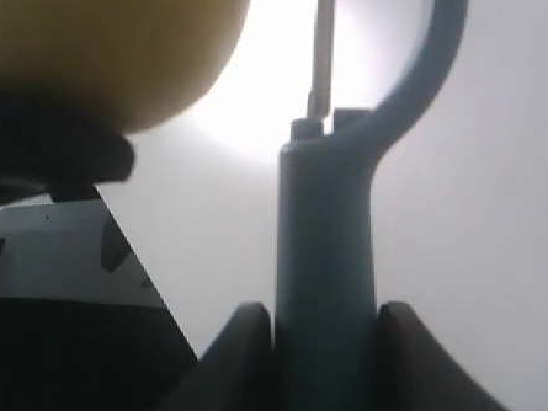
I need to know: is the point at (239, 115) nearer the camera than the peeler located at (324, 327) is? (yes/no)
no
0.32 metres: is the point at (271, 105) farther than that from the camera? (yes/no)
yes
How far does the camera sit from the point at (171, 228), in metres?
0.663 metres
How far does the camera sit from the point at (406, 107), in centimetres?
11.6 centimetres
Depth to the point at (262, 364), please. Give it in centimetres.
10.8 centimetres
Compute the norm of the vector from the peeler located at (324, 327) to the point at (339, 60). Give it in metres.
0.397 metres
